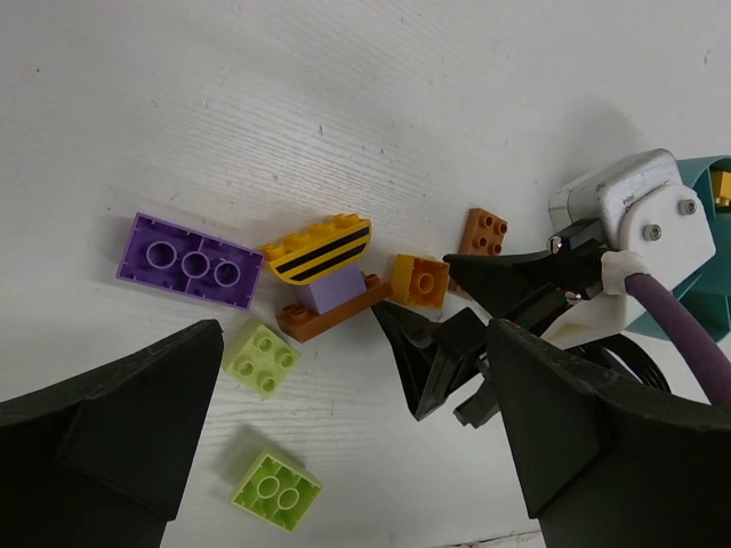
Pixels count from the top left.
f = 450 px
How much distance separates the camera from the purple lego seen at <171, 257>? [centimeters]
21.5 cm.

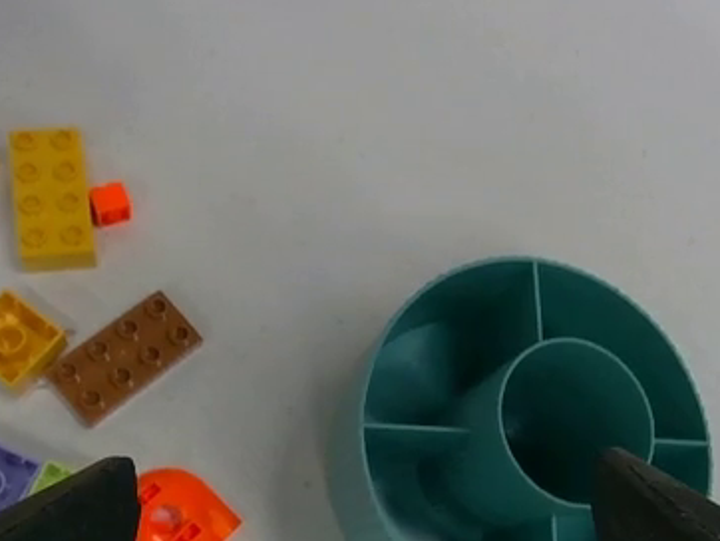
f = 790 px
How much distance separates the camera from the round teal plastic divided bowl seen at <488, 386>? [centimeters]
28.9 cm.

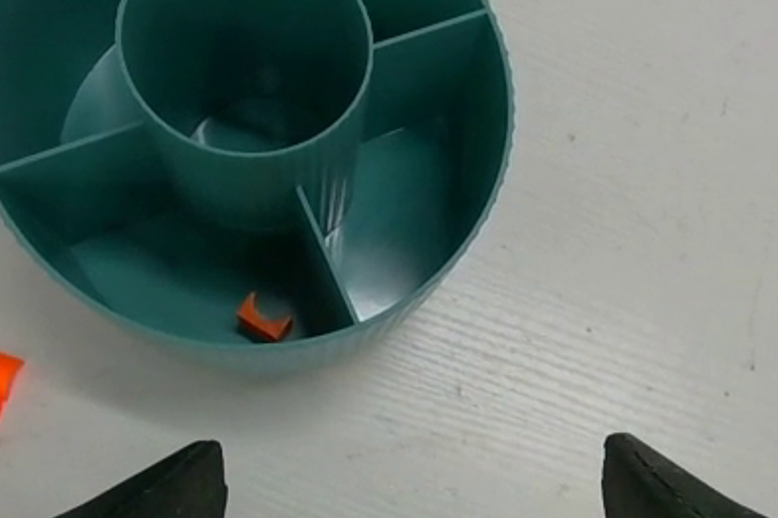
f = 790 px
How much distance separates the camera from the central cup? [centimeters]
24.4 cm.

